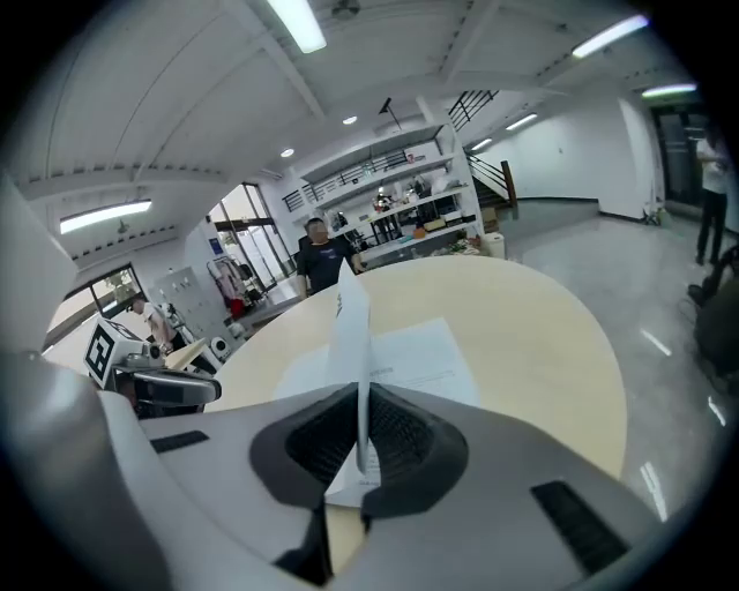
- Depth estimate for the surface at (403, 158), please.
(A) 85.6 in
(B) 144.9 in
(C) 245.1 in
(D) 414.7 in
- (C)
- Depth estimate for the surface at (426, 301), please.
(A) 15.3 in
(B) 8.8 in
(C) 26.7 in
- (A)
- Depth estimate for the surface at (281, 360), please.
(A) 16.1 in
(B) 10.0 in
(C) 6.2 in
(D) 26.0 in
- (A)
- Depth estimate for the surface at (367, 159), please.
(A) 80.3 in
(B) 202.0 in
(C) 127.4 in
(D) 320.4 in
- (A)
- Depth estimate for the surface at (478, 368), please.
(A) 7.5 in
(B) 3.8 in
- (A)
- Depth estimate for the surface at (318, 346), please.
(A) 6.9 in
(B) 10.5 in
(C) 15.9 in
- (C)
